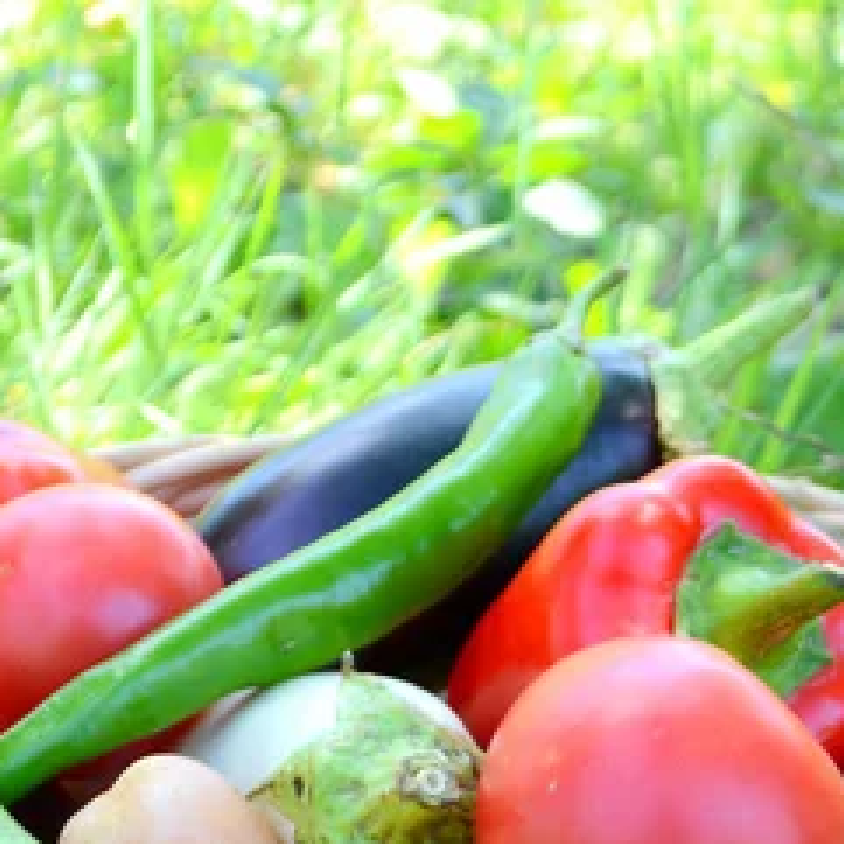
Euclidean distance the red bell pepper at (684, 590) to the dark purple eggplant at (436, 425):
10.7 centimeters
